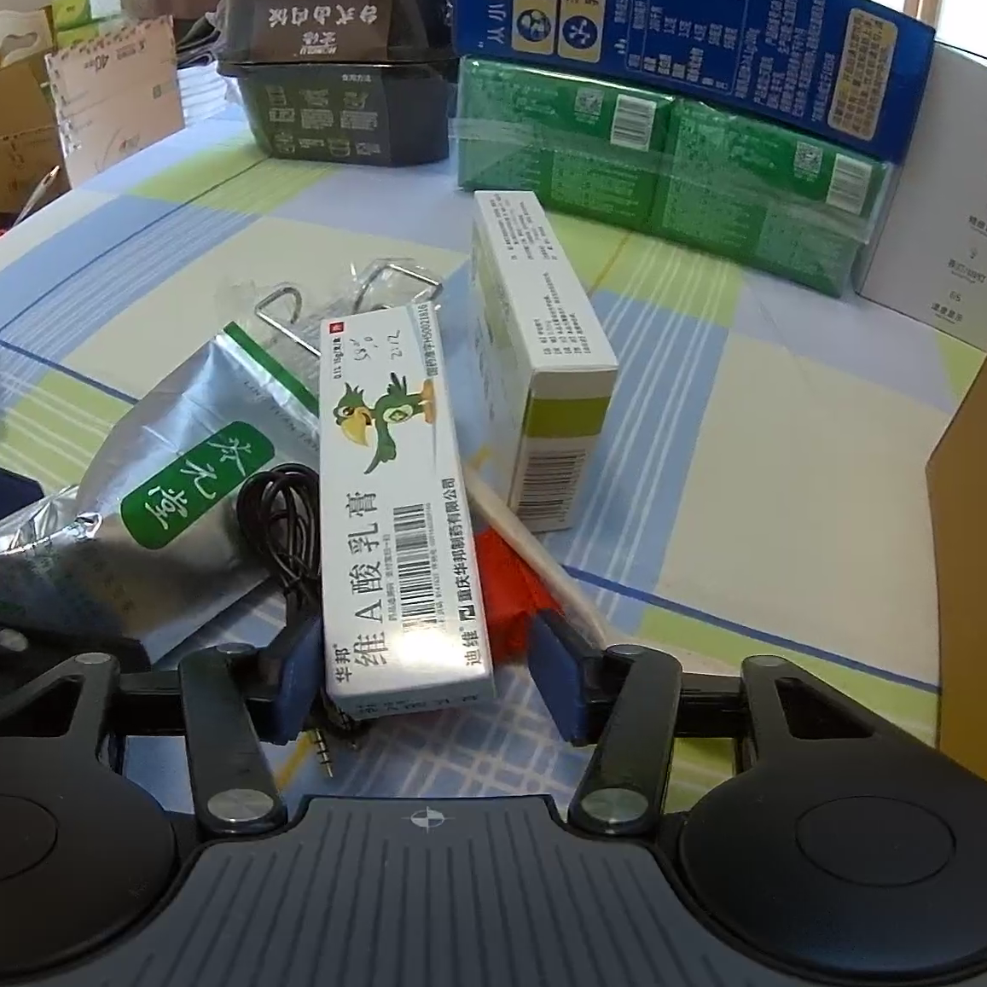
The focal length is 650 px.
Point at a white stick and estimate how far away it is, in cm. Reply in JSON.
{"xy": [552, 572], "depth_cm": 18.2}
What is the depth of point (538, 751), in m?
0.162
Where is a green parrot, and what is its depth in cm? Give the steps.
Position in the image: (398, 410)
Edge pixels: (346, 436), (432, 389)
Span in pixels = sqrt((432 - 346)^2 + (436 - 389)^2) = 98 px
Actual span: about 2.4 cm
Depth = focal length * actual span / span in pixels = 650 * 2.4 / 98 = 15.9 cm
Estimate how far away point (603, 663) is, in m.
0.095
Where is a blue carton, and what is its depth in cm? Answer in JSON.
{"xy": [685, 32], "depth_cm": 26.6}
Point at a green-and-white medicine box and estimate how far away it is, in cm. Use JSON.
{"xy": [536, 357], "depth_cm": 16.7}
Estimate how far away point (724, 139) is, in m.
0.293
